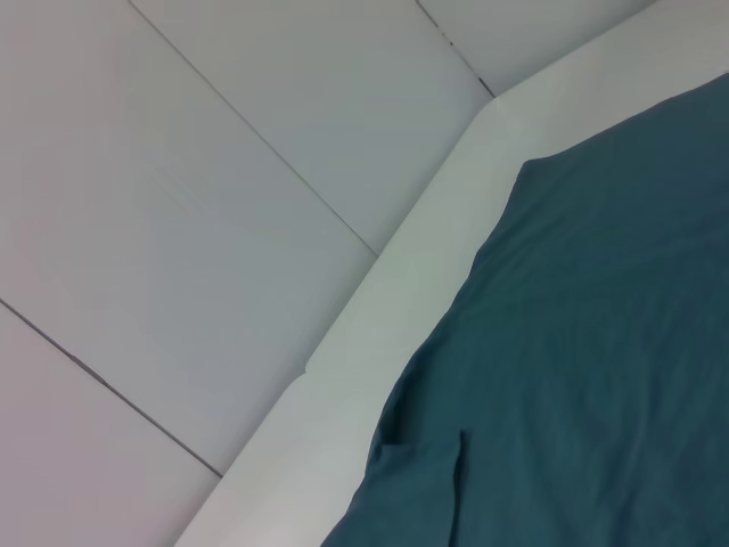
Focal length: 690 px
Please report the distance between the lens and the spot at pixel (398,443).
22.3 inches
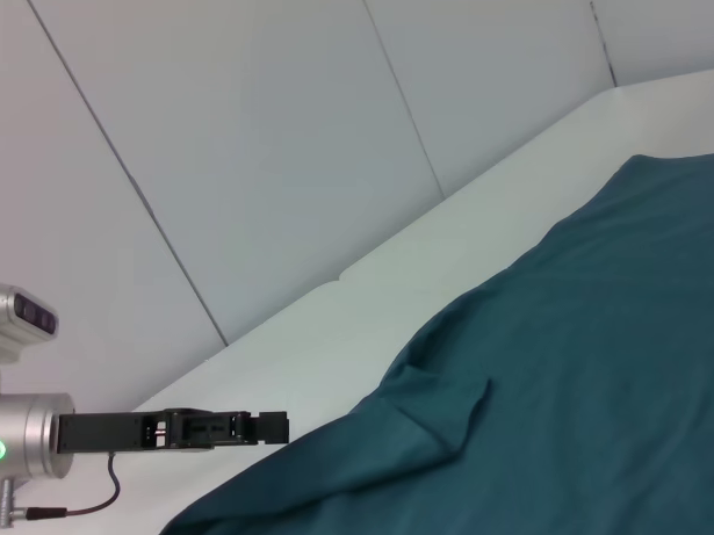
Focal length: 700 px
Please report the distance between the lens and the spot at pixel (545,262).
25.9 inches
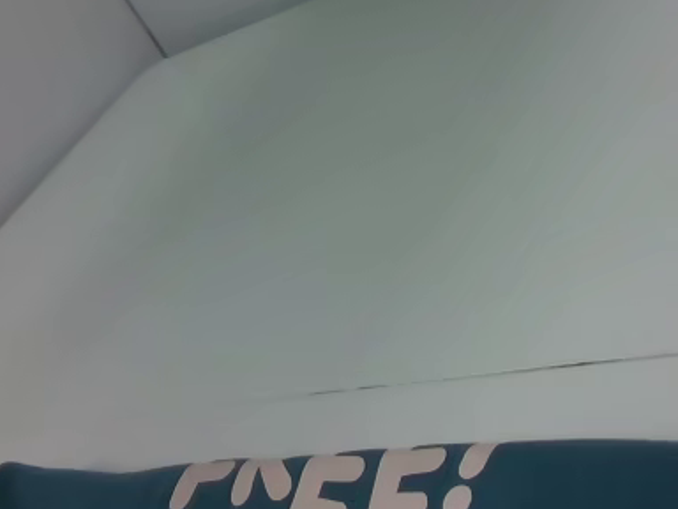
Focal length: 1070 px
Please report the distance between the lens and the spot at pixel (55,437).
26.0 inches
